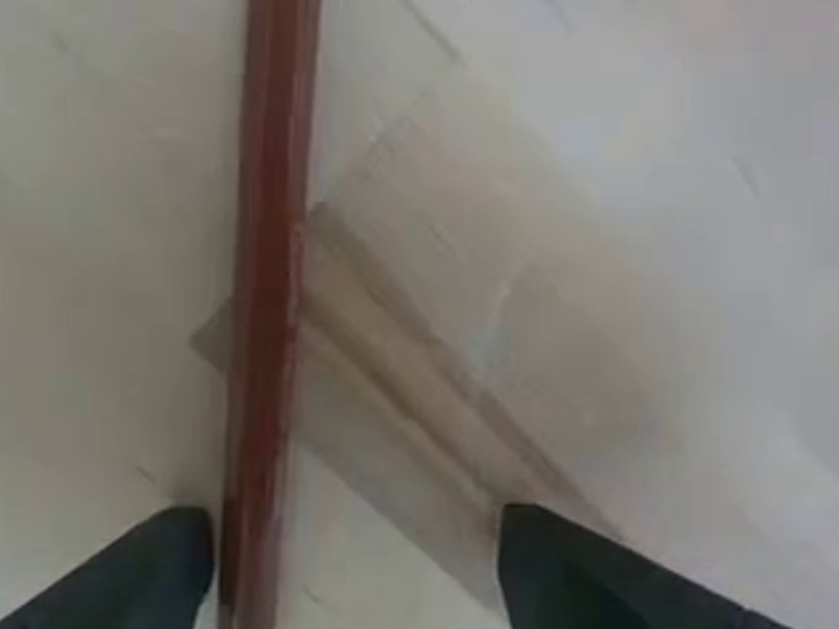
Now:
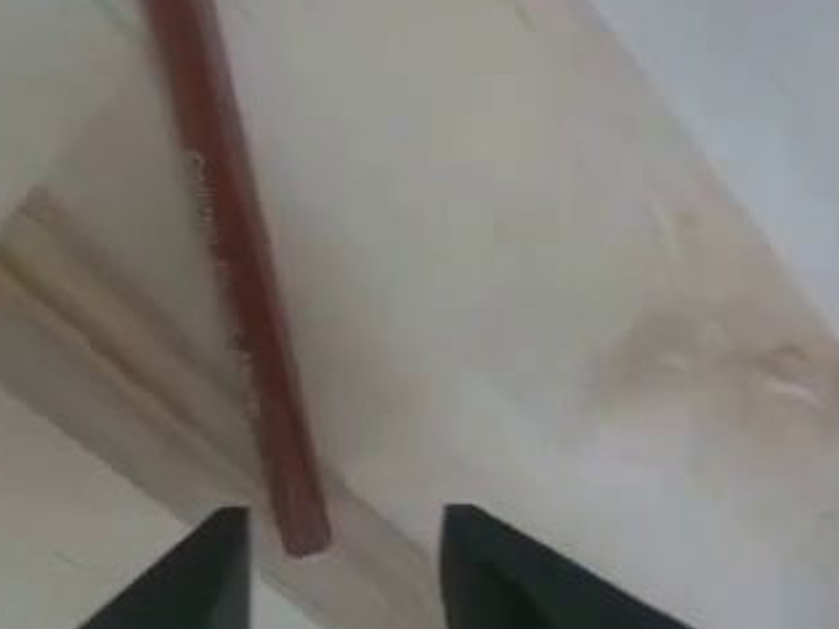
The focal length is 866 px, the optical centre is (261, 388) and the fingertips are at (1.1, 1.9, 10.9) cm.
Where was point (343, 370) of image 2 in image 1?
[633, 406]
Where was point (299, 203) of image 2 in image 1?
[600, 221]
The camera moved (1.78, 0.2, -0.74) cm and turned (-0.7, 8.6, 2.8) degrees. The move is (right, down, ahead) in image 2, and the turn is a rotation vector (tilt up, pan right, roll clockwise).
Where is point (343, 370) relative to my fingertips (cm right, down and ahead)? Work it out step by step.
Same point in image 1: (633, 406)
Lens distortion: small
Corrected for the turn = (633, 406) rotated by (0.7, -8.6, -2.8) degrees = (488, 381)
Disparity in x = 488 - 343 = 145 px
Pixels from centre = 488 - 261 = 227 px
Depth = (focal length × move right - pixels from centre × move ahead) / disparity = (866 × 1.78 - 227 × (-0.74)) / 145 = (1541.48 - (-167.98)) / 145 = 1709.46 / 145 = 11.8 cm
Right of the camera = (x - centre x) × depth / focal length = (343 - 261) × 11.8 / 866 = 1.1 cm
Down from the camera = (y - centre y) × depth / focal length = (370 - 388) × 11.8 / 866 = -0.2 cm
From the fingertips = (right, down, depth) - fingertips = (1.1, -0.2, 11.8) - (1.1, 1.9, 10.9) = (0.0, -2.1, 0.9) cm
Would closing now pinch that exact spot? no
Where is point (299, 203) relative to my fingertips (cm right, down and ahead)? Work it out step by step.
Same point in image 1: (600, 221)
Lens distortion: small
Corrected for the turn = (600, 221) rotated by (0.7, -8.6, -2.8) degrees = (450, 205)
Disparity in x = 450 - 299 = 151 px
Pixels from centre = 450 - 261 = 189 px
Depth = (focal length × move right - pixels from centre × move ahead) / disparity = (866 × 1.78 - 189 × (-0.74)) / 151 = (1541.48 - (-139.86)) / 151 = 1681.34 / 151 = 11.1 cm
Right of the camera = (x - centre x) × depth / focal length = (299 - 261) × 11.1 / 866 = 0.5 cm
Down from the camera = (y - centre y) × depth / focal length = (203 - 388) × 11.1 / 866 = -2.4 cm
From the fingertips = (right, down, depth) - fingertips = (0.5, -2.4, 11.1) - (1.1, 1.9, 10.9) = (-0.6, -4.3, 0.2) cm
Would closing now pinch that exact spot? no
